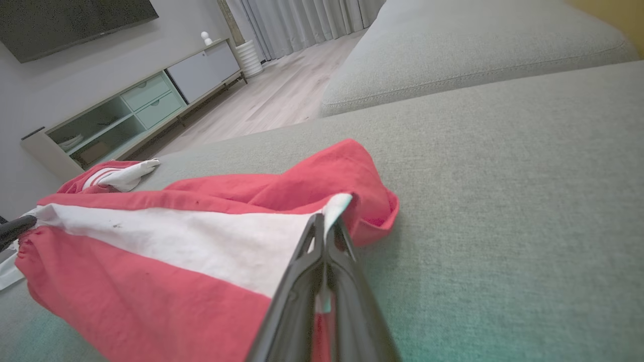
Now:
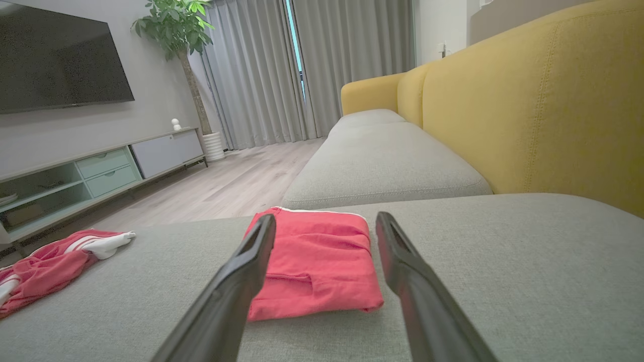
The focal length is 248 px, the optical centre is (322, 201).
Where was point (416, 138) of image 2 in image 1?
out of view
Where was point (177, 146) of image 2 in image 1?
[212, 63]
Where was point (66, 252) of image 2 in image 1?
[84, 188]
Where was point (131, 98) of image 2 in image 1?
[155, 15]
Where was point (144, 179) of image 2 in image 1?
[188, 104]
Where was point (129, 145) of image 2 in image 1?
[164, 69]
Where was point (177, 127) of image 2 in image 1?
[208, 42]
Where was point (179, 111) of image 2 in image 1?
[207, 22]
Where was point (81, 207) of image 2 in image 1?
[139, 140]
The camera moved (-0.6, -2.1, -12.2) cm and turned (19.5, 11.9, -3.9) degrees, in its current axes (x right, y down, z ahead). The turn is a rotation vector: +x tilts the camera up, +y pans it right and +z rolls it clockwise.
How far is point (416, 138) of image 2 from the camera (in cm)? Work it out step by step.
Same point in image 1: out of view, so can't triangulate
Depth by eye ~ 101.6 cm
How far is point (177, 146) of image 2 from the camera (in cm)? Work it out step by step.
Same point in image 1: (212, 63)
Lens distortion: small
Without the rotation = (212, 63) rotated by (-19.5, -11.9, 3.9) degrees = (170, 142)
Disparity in x = 170 - 177 = -7 px, too small to triangulate
Depth by eye ~ 260.3 cm
